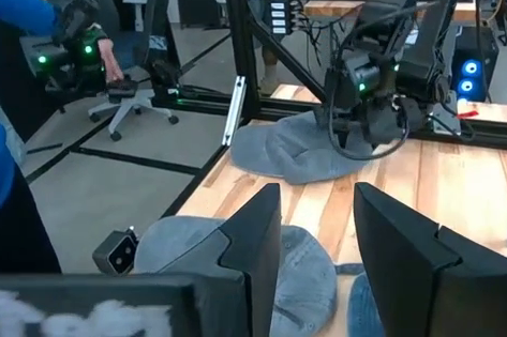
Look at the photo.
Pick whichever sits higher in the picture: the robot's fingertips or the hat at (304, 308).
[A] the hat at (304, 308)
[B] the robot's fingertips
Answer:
B
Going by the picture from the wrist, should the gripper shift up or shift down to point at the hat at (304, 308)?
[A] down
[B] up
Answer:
A
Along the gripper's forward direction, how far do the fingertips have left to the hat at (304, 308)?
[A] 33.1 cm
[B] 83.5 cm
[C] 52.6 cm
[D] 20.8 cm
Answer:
D
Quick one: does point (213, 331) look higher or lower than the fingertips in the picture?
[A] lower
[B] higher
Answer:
A
